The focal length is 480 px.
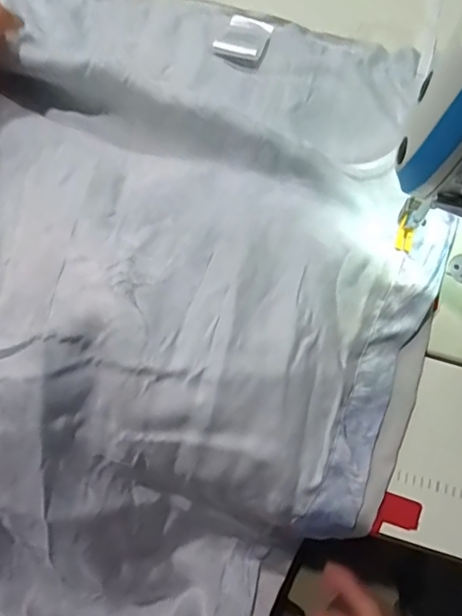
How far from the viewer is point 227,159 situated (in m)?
0.373

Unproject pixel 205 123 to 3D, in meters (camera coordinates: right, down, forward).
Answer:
(-0.020, -0.140, 0.366)

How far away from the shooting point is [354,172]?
38.1 centimetres

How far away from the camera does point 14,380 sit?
11.10 inches

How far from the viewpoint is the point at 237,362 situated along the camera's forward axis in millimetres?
292

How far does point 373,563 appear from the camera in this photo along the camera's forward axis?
0.432 meters

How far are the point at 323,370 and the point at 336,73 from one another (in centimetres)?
26.3

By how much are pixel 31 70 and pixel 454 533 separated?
1.435 feet

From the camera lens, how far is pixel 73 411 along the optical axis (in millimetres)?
299

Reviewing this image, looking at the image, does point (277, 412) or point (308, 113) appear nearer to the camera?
point (277, 412)

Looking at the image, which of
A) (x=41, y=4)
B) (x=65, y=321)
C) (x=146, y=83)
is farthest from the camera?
(x=41, y=4)

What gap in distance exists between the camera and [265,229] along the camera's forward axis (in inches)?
13.32

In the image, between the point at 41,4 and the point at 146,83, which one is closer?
the point at 146,83

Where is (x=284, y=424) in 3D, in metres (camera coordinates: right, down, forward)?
(0.032, 0.071, 0.291)

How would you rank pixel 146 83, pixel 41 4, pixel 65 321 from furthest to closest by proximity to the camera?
1. pixel 41 4
2. pixel 146 83
3. pixel 65 321

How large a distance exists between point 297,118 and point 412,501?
0.296 m

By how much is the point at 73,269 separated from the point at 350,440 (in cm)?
20.5

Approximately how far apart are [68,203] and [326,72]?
0.797 feet

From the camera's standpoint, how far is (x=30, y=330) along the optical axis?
293 millimetres

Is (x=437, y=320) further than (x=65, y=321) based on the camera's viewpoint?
Yes

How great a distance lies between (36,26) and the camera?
42.6 centimetres

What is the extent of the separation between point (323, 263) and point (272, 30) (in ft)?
0.808

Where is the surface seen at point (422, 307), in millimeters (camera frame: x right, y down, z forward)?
(130, 0, 329)
